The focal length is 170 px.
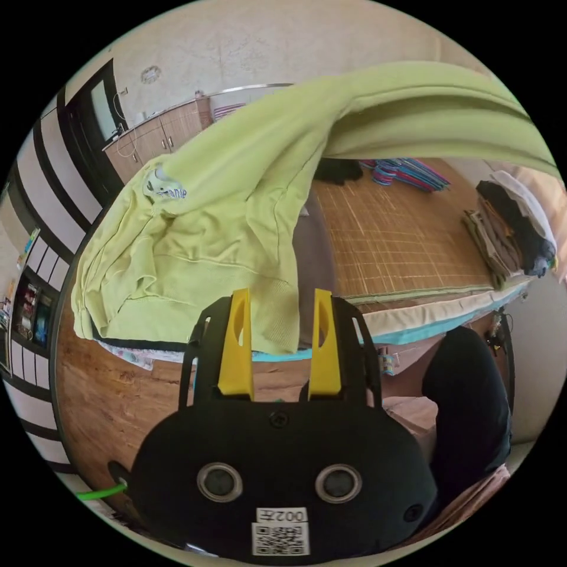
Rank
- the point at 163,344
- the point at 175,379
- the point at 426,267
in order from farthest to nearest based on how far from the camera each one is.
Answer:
the point at 175,379, the point at 426,267, the point at 163,344

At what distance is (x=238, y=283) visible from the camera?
7.66 inches

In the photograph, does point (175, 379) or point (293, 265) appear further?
point (175, 379)

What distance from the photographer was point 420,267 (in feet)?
0.85

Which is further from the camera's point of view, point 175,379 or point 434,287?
point 175,379

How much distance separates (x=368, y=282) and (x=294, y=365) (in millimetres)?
561

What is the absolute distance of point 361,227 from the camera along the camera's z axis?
306mm

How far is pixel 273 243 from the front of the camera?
20.4cm

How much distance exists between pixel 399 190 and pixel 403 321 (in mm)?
451

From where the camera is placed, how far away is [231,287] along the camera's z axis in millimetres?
197

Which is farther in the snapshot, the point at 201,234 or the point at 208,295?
the point at 201,234

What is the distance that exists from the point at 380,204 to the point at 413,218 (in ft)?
0.31

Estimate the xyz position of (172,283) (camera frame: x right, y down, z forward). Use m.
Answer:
(-0.166, -0.007, 0.210)

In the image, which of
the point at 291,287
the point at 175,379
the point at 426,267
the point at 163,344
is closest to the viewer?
the point at 291,287

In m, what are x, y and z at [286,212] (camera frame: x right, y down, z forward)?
(0.000, -0.104, 0.218)

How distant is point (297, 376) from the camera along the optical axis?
652mm

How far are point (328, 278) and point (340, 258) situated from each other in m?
0.06

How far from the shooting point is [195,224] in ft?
0.82

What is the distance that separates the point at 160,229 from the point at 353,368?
32.2 cm

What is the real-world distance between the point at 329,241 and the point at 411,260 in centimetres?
17.4

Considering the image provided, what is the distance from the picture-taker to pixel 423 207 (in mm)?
369

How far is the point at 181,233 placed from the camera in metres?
0.24

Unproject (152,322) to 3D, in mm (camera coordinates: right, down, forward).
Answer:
(-206, 53, 206)
